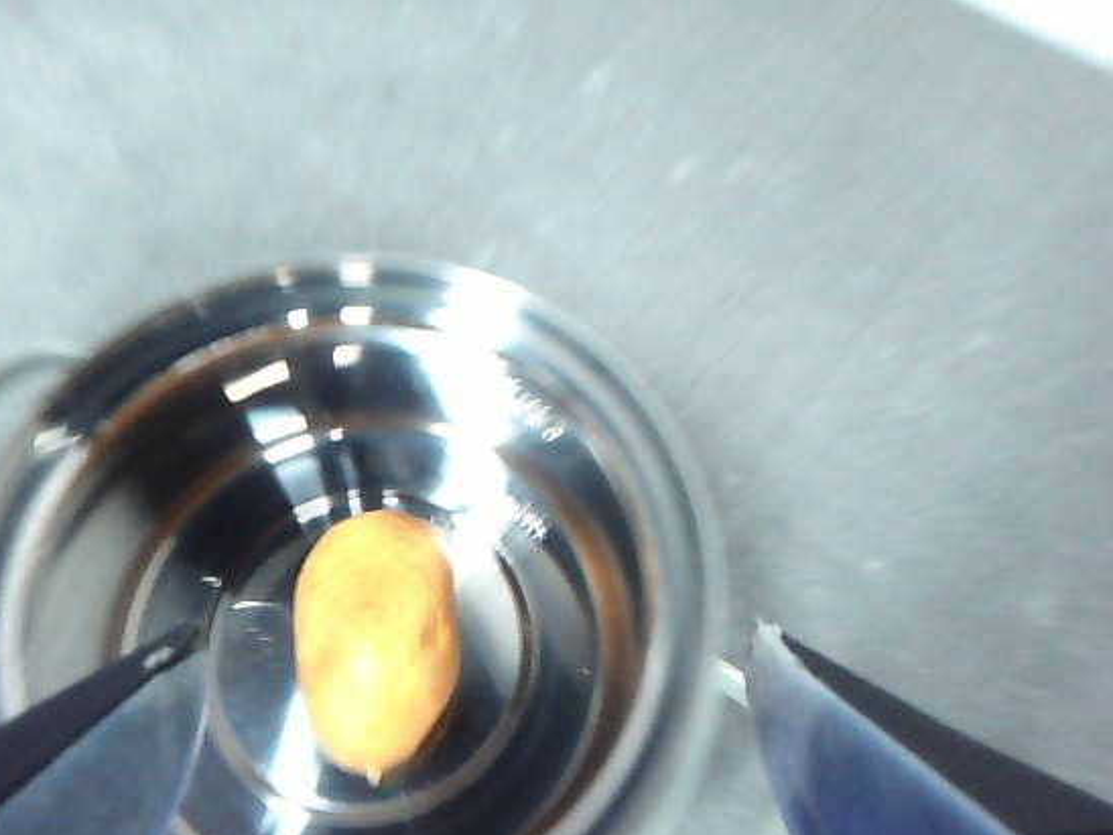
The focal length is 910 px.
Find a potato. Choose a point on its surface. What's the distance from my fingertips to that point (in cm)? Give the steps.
Where the fingertips would meet: at (478, 645), depth ≈ 13.4 cm
Potato: at (374, 643), depth ≈ 29.9 cm
Forward = object depth - fingertip depth = 29.9 - 13.4 = 16.5 cm
Right of the fingertips ≈ -3.4 cm
Down from the fingertips ≈ 3.1 cm
Distance = √(forward² + right² + down²) = √(16.5² + (-3.4)² + 3.1²) = 17.1 cm
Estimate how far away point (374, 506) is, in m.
0.379
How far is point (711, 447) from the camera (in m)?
0.447
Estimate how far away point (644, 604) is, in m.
0.302
